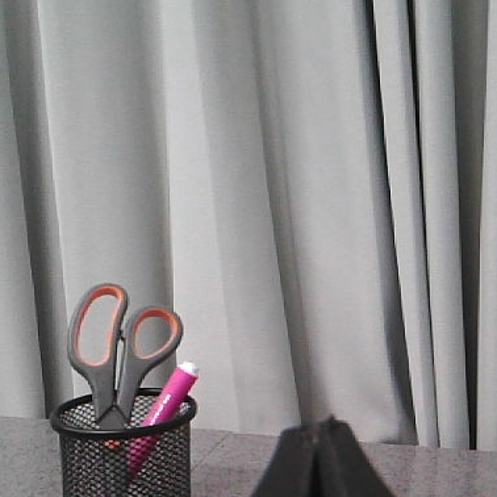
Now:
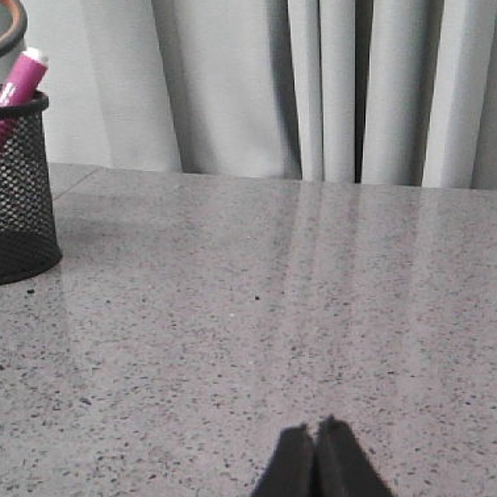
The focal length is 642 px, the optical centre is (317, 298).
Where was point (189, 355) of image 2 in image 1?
out of view
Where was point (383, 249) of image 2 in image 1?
out of view
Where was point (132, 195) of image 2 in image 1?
[257, 466]
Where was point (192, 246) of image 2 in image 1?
out of view
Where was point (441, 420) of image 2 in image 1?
out of view
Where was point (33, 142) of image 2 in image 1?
[181, 442]
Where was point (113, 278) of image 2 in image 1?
out of view
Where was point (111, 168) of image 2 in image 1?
[238, 433]
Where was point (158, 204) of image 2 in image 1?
hidden
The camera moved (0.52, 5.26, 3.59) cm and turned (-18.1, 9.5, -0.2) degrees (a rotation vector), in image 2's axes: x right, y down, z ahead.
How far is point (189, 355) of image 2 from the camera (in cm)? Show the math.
In image 1: out of view, so can't triangulate
Depth by eye ≈ 30.8 cm
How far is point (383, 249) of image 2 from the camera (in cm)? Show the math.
In image 1: out of view, so can't triangulate
Depth by eye ≈ 45.4 cm
